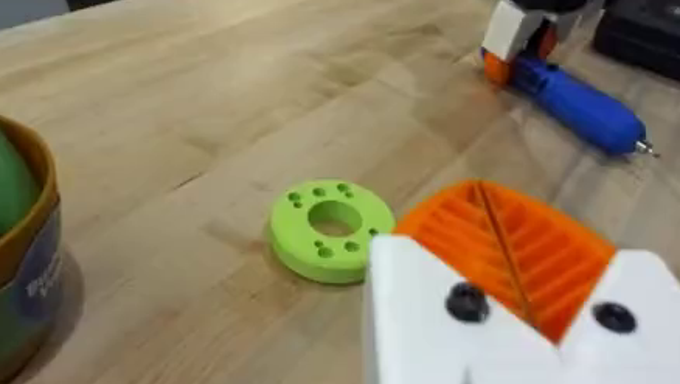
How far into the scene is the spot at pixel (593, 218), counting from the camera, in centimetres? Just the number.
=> 45
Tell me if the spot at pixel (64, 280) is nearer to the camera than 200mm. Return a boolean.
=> False
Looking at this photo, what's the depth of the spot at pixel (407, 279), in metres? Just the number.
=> 0.10
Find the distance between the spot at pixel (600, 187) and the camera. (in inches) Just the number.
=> 19
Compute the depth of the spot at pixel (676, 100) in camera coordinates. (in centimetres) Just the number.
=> 63
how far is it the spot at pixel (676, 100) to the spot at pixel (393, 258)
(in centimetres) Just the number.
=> 66
